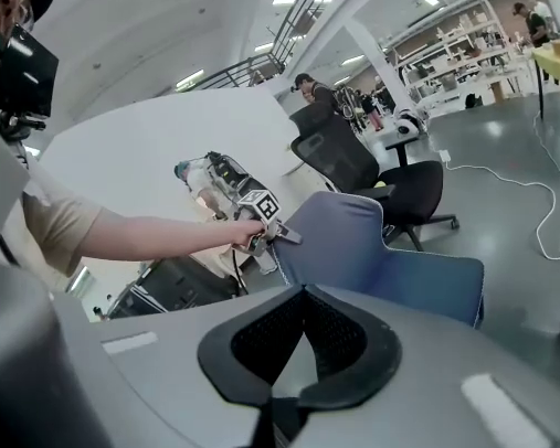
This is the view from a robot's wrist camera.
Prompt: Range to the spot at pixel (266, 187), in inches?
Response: 96.8 inches from the camera.

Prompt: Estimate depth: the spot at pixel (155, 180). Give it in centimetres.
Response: 192.9 centimetres.

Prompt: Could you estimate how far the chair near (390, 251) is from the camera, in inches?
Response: It's 23.9 inches away.

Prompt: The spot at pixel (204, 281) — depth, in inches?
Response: Approximately 71.5 inches.

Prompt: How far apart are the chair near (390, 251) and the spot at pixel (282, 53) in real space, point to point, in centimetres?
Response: Close to 567.6 centimetres.

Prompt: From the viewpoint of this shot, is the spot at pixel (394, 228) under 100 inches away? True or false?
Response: True.

